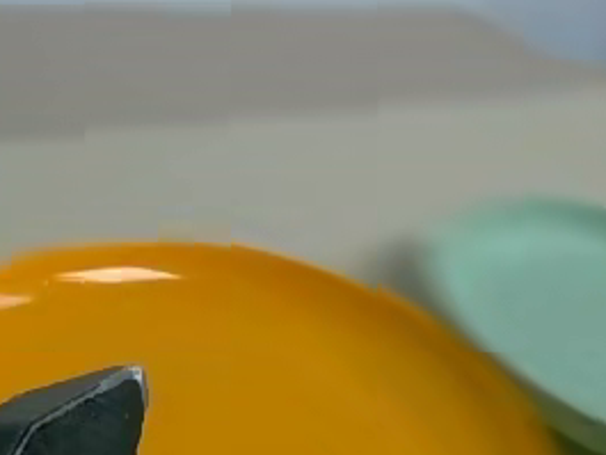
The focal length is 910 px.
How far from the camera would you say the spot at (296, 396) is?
29.7 cm.

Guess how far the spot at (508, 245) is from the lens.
41.5 cm.

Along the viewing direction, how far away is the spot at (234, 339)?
31.8 cm.

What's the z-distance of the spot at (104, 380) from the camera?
9.1 cm.

